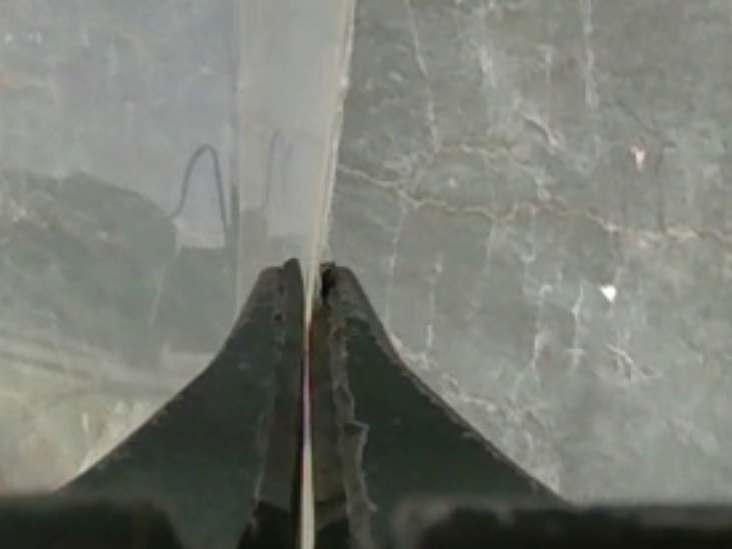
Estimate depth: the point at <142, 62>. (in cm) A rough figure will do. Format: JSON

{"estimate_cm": 27}

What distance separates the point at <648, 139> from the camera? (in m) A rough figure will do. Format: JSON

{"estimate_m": 0.18}

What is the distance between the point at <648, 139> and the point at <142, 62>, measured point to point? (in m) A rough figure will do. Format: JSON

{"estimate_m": 0.14}

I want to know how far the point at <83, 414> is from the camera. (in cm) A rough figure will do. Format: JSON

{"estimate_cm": 33}

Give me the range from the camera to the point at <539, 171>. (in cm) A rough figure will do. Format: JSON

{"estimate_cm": 20}

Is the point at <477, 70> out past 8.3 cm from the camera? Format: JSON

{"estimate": true}

